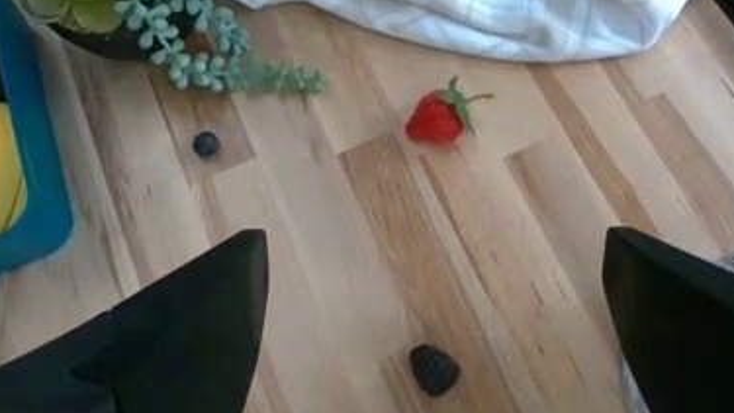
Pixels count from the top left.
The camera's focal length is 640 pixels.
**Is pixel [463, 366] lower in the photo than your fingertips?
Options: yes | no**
yes

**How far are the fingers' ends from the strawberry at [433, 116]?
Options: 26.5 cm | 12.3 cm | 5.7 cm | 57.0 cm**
26.5 cm

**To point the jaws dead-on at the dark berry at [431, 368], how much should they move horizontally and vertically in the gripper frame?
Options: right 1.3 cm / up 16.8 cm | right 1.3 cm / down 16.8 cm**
right 1.3 cm / down 16.8 cm

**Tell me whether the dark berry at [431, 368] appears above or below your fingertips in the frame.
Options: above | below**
below

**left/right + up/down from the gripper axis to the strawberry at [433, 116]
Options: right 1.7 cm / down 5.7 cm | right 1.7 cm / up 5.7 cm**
right 1.7 cm / down 5.7 cm

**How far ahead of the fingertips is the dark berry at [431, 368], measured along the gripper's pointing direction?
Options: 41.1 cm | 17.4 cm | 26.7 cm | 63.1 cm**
17.4 cm

